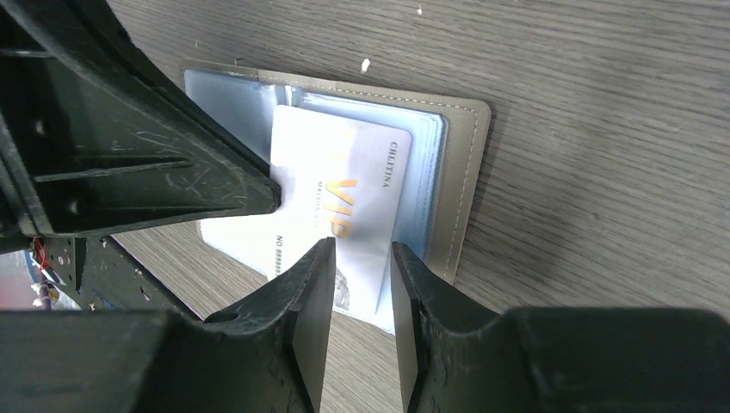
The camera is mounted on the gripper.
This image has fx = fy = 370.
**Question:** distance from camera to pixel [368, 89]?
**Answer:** 14.7 centimeters

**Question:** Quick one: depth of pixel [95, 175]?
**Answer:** 12.9 centimeters

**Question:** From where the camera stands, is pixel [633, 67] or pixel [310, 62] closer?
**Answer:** Pixel [633, 67]

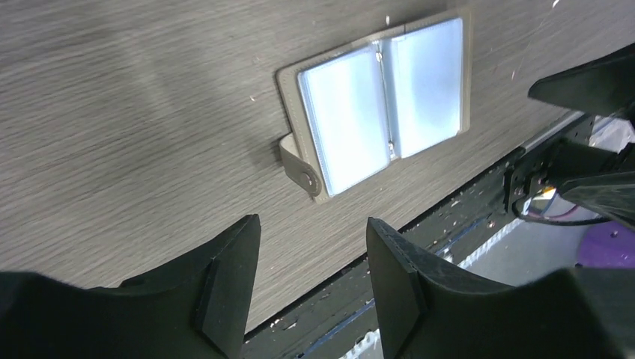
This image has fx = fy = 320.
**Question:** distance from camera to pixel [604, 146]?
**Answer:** 52.3 centimeters

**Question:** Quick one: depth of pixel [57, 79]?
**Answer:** 14.6 centimeters

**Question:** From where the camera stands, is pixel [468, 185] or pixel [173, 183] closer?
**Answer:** Pixel [173, 183]

